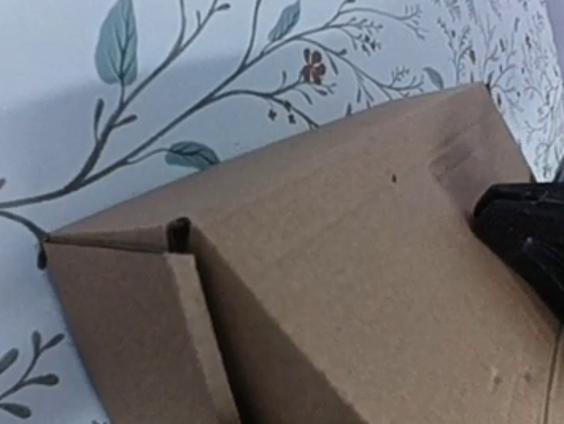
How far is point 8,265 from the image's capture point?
11.6cm

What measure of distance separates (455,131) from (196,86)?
0.294 ft

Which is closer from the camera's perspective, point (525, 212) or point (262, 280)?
point (262, 280)

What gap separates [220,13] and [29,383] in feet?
0.414

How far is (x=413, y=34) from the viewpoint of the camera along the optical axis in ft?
0.915

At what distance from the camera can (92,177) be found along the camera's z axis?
0.442 ft

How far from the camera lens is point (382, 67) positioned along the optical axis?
24.8 cm

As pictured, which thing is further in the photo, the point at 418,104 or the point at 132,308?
the point at 418,104

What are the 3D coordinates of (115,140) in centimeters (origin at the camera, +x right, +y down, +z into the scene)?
(-4.5, -1.9, 14.0)

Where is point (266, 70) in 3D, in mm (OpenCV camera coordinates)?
(-6, -50, 187)

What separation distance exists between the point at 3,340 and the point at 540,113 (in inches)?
20.11

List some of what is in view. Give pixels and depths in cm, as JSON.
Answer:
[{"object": "box", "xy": [394, 312], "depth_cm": 11.0}]

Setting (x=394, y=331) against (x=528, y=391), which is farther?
(x=528, y=391)

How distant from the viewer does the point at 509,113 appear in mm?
404

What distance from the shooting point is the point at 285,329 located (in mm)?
89

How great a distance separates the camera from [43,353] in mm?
121

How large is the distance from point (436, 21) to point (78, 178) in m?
0.246

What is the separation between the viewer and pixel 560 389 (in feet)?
0.480
